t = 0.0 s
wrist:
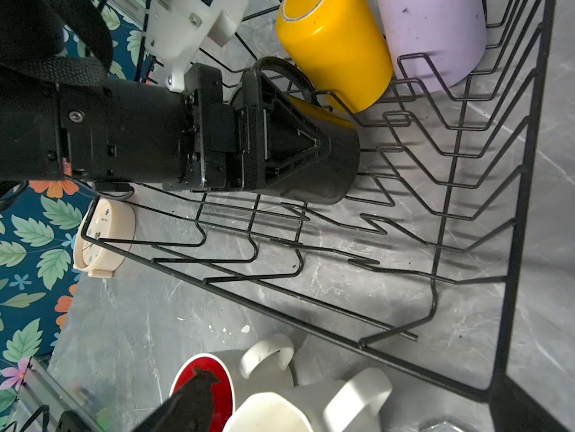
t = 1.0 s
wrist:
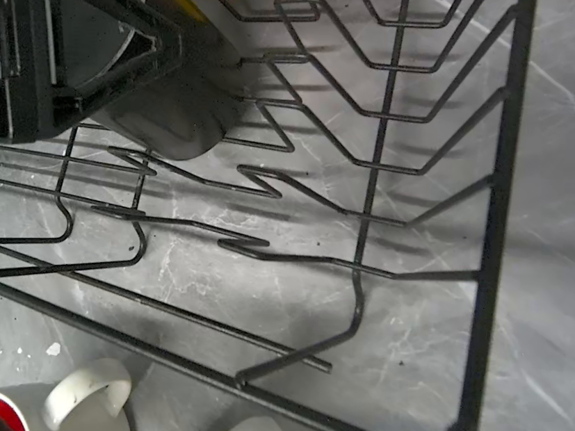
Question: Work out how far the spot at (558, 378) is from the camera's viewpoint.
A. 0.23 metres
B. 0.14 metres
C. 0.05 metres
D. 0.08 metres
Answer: A

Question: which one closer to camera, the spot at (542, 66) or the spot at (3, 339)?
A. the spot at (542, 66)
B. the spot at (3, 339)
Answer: A

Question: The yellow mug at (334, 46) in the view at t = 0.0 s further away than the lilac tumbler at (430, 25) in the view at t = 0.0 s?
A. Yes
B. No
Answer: A

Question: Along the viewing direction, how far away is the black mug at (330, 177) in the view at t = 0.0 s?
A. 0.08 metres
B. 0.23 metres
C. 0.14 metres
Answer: B

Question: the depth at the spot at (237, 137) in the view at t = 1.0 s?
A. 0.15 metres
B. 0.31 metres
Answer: B

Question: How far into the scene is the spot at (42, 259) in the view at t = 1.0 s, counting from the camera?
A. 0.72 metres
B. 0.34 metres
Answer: B

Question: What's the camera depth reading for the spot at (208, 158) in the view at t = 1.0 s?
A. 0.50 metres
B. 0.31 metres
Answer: B

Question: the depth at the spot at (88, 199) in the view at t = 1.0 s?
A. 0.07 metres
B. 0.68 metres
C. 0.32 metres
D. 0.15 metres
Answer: C

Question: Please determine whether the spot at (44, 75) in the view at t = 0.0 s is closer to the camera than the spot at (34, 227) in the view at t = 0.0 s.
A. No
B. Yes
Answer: B

